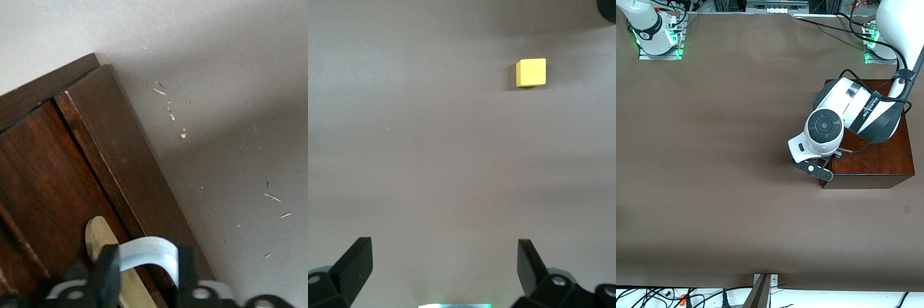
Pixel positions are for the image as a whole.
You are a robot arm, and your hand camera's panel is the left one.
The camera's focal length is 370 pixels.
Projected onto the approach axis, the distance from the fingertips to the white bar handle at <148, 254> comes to 8 millimetres.
